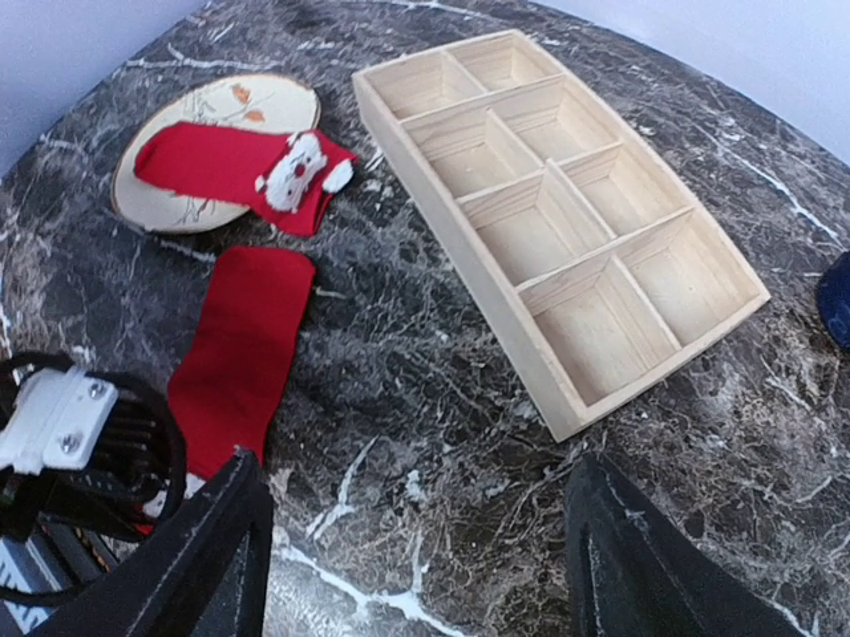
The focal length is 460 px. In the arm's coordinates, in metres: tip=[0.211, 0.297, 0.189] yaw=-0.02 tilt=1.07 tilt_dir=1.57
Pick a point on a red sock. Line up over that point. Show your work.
Red sock: pixel (226, 388)
Going straight down, the gripper lands at: (426, 514)
Offset right in the picture: about -0.125 m
Offset up in the picture: about 0.071 m
Picture right, in the arm's axes = (cos(yaw), sin(yaw)) = (cos(-0.02), sin(-0.02)) = (1.000, -0.020)
Picture up, in the arm's axes = (-sin(yaw), cos(yaw)) = (0.020, 1.000)
Move = offset right * picture right + offset up * picture up = -0.125 * (1.000, -0.020) + 0.071 * (0.020, 1.000) = (-0.124, 0.073) m
New position = tip + move = (0.211, 0.297) + (-0.124, 0.073) = (0.087, 0.370) m
Length of the move = sqrt((-0.124)^2 + 0.073^2) = 0.144 m
Lined up before the move (within 0.02 m)? 0.144 >= 0.02, so no
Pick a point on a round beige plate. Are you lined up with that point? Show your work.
Round beige plate: pixel (263, 102)
Going straight down, the gripper lands at: (426, 514)
Offset right in the picture: about -0.152 m
Offset up in the picture: about 0.344 m
Picture right, in the arm's axes = (cos(yaw), sin(yaw)) = (cos(-0.02), sin(-0.02)) = (1.000, -0.020)
Picture up, in the arm's axes = (-sin(yaw), cos(yaw)) = (0.020, 1.000)
Move = offset right * picture right + offset up * picture up = -0.152 * (1.000, -0.020) + 0.344 * (0.020, 1.000) = (-0.145, 0.347) m
New position = tip + move = (0.211, 0.297) + (-0.145, 0.347) = (0.066, 0.644) m
Length of the move = sqrt((-0.145)^2 + 0.347^2) = 0.376 m
Lined up (within 0.02 m)? 0.376 >= 0.02, so no
